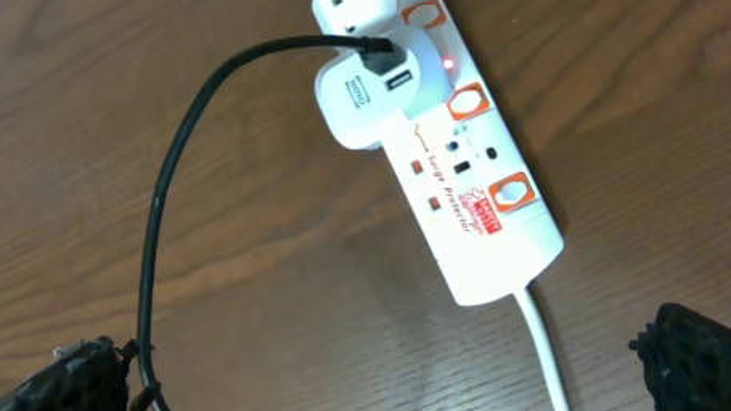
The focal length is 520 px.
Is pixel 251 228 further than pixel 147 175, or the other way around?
pixel 147 175

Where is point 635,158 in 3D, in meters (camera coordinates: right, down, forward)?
(0.146, -0.026, 0.279)

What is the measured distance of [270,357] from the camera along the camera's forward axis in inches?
13.93

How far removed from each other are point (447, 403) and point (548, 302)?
86 millimetres

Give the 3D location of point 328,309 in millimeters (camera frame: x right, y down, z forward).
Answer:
(-24, 66, 339)

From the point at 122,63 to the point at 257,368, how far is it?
0.792 feet

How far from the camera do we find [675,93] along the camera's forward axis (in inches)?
10.69

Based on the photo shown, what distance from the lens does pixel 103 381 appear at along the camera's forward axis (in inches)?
3.50

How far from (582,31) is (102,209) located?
35.2cm

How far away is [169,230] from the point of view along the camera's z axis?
1.229 feet

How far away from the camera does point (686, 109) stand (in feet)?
0.887

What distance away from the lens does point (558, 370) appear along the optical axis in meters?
0.297

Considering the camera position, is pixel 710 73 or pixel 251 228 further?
pixel 251 228

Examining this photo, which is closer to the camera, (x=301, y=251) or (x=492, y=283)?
(x=492, y=283)

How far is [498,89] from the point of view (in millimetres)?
299

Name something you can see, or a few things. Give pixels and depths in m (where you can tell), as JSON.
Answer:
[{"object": "socket", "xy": [476, 195], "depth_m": 0.280}, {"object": "white adapter", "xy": [368, 100], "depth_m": 0.261}, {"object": "charger cable", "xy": [159, 196]}]

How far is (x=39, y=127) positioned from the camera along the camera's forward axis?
1.343ft

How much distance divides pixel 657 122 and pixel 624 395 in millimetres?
149
